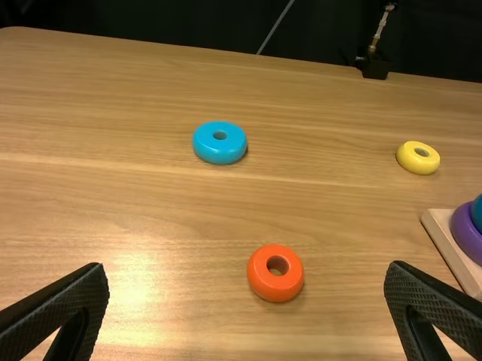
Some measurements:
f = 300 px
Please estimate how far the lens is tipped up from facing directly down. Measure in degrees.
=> 47
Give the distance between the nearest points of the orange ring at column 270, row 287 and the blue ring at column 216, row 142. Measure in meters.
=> 0.115
